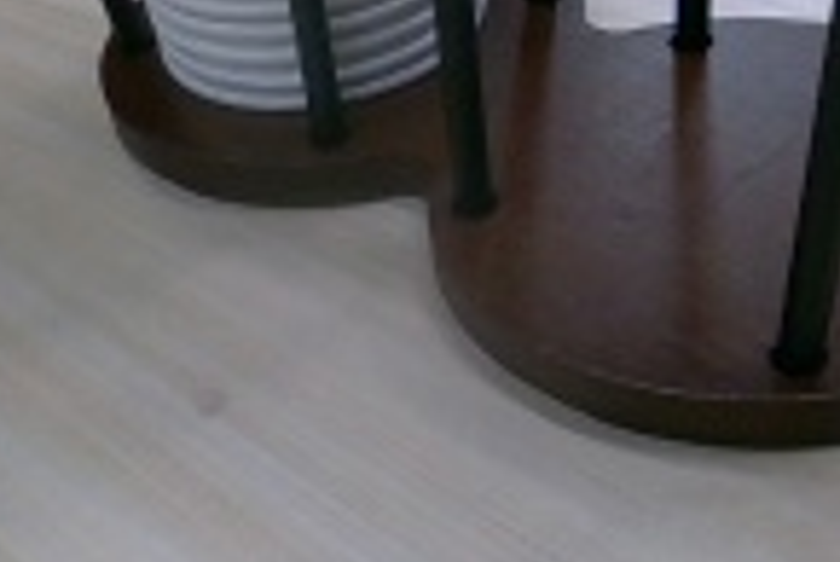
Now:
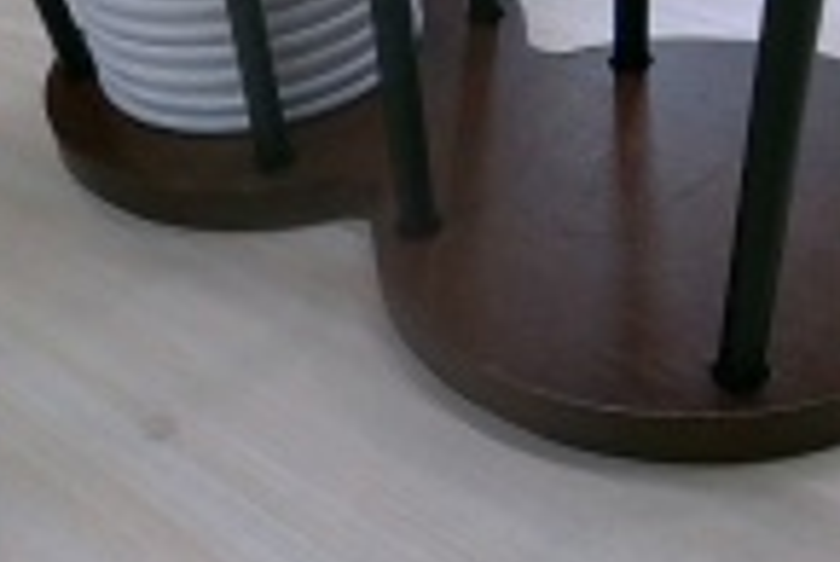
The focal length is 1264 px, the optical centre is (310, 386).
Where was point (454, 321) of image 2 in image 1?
[509, 301]
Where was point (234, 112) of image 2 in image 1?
[291, 91]
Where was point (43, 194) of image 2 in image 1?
[99, 168]
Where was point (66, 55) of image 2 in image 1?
[123, 29]
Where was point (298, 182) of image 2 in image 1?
[353, 159]
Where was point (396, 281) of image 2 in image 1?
[451, 260]
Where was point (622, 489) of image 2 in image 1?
[677, 473]
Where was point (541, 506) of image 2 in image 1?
[594, 488]
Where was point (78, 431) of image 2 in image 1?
[130, 404]
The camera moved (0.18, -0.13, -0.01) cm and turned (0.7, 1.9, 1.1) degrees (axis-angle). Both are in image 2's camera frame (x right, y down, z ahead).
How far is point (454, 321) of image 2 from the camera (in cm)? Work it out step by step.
Match in image 1: (509, 301)
Lens distortion: small
Corrected for the turn = (509, 301) rotated by (-0.7, -1.9, -1.1) degrees = (465, 313)
Shift in x = 465 - 454 = 11 px
Pixels from centre = 465 - 310 = 155 px
Depth = (focal length * move right - pixels from centre * move ahead) / shift = (1264 * 0.18 - 155 * (-0.01)) / 11 = (227.52 - (-1.55)) / 11 = 229.07 / 11 = 20.8 cm
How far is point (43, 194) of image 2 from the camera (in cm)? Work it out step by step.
Match in image 1: (99, 168)
Lens distortion: small
Corrected for the turn = (99, 168) rotated by (-0.7, -1.9, -1.1) degrees = (52, 187)
Shift in x = 52 - 43 = 9 px, too small to triangulate
Depth: about 27.1 cm
